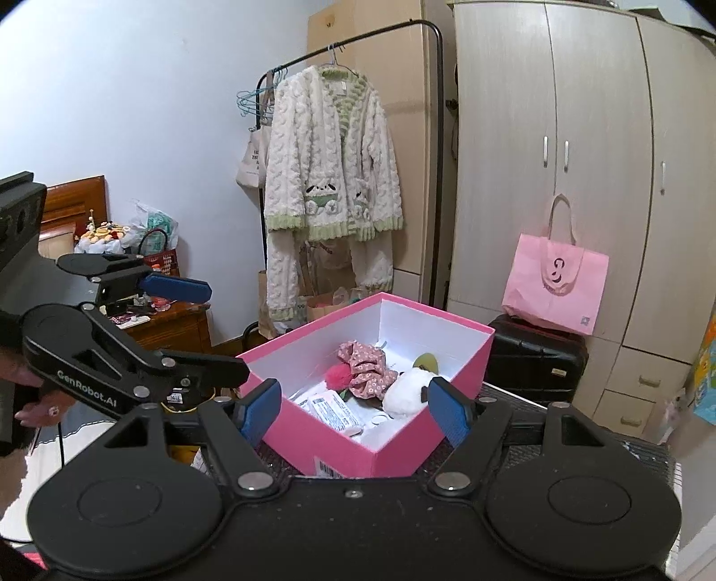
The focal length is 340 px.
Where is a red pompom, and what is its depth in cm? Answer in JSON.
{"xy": [336, 376], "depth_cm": 45.1}
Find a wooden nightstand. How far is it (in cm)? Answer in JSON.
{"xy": [170, 322], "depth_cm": 107.7}
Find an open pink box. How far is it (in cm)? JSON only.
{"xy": [469, 362], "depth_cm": 37.0}
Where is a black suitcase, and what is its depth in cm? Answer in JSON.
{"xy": [536, 358], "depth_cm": 87.9}
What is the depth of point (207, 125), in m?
1.26
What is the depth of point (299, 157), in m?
0.98
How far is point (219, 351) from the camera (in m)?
1.67
